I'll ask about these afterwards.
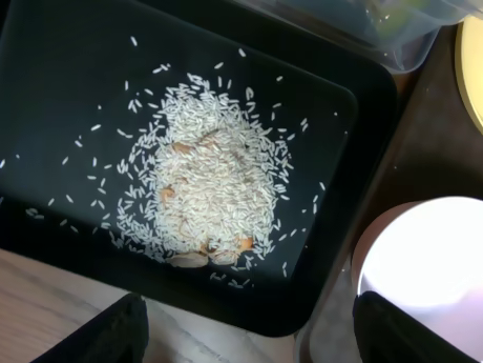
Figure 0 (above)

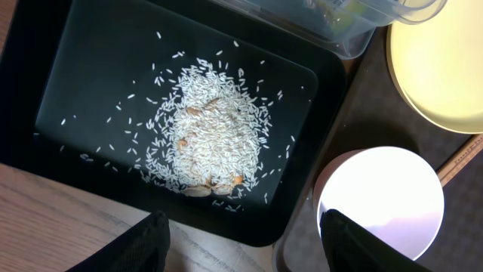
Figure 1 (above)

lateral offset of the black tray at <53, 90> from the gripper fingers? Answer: 7.2 in to the left
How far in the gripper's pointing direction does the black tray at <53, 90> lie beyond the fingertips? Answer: 6.3 in
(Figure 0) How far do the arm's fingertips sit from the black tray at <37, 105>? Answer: 8.7 in
